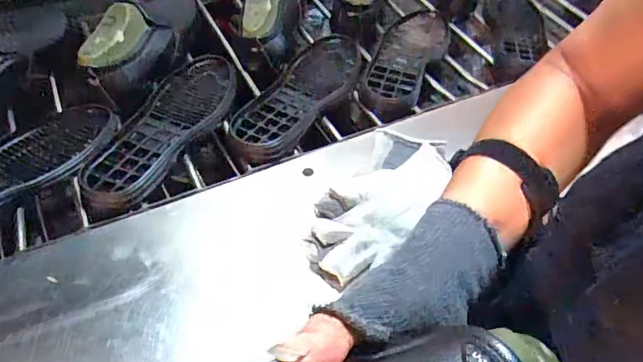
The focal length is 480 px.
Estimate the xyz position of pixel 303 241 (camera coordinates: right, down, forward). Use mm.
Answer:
(-19, 62, 493)

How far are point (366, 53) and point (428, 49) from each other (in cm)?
10.9

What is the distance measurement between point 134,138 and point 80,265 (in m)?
0.20

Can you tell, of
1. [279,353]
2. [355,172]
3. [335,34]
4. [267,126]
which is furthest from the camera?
[335,34]

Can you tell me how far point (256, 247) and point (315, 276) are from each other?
6.6 cm

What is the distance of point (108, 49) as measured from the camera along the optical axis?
0.63 m

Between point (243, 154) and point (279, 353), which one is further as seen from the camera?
point (243, 154)

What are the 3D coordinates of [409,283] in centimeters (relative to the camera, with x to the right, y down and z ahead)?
(4.7, 5.5, 25.8)

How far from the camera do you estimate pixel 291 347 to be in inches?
7.93

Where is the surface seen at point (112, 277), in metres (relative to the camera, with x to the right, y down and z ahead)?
(-0.199, 0.091, 0.458)

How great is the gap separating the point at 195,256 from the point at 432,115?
0.35 m

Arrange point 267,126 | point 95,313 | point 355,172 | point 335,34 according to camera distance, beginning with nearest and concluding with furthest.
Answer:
point 95,313
point 355,172
point 267,126
point 335,34

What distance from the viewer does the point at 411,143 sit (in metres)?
0.58

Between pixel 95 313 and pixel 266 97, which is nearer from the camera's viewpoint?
pixel 95 313

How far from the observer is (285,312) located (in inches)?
18.35

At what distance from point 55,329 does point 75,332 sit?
0.02 meters

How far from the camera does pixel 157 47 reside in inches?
26.52

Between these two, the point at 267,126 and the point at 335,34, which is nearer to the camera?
the point at 267,126

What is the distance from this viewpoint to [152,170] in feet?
1.82

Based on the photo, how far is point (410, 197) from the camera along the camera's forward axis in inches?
20.71

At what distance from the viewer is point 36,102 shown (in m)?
0.63

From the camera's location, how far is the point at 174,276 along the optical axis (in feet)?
1.52

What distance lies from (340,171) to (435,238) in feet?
0.88
